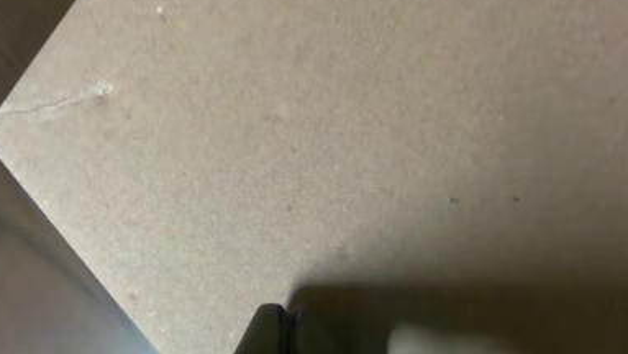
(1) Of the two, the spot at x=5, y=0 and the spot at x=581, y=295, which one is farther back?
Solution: Looks like the spot at x=5, y=0.
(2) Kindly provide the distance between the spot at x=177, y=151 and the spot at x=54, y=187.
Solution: Roughly 3.2 cm in a straight line.
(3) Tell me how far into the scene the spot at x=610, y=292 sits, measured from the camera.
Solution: The depth is 8.2 cm.
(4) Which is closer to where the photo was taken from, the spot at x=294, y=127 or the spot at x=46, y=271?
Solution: The spot at x=294, y=127 is nearer.
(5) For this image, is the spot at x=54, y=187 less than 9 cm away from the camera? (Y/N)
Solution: N
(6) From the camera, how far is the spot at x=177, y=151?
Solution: I'd estimate 10.5 cm.
